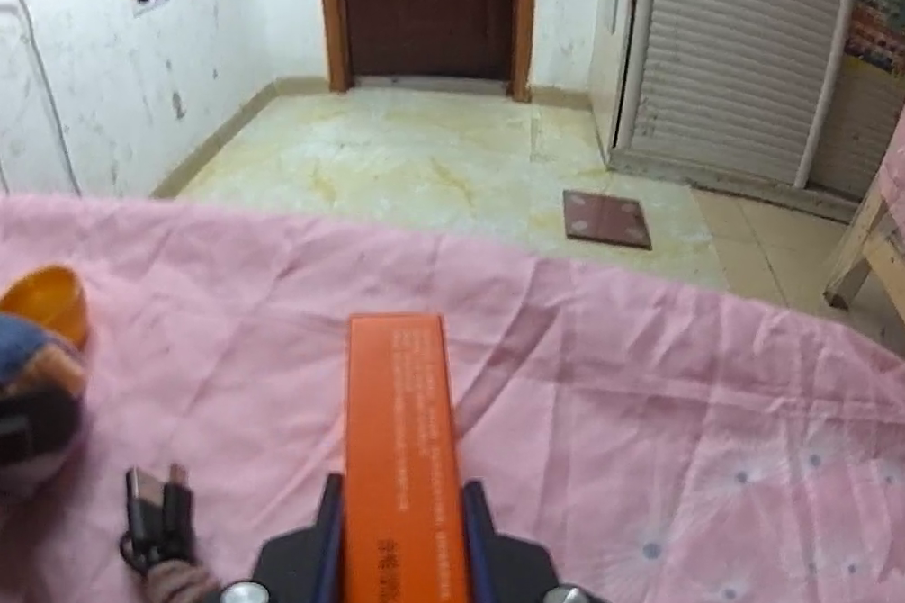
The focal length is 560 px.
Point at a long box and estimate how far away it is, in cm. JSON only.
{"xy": [408, 502], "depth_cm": 10.9}
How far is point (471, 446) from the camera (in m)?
0.148
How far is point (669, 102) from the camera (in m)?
1.521
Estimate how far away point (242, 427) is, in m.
0.157
